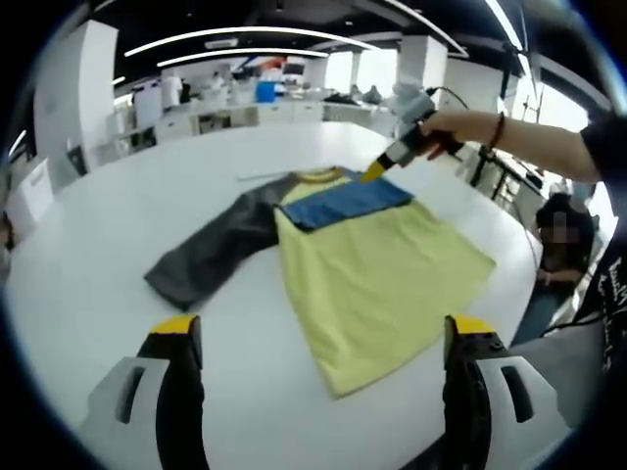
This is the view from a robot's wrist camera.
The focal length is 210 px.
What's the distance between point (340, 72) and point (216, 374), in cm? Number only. 715.3
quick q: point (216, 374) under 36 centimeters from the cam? yes
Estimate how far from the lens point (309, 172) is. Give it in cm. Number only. 49.3
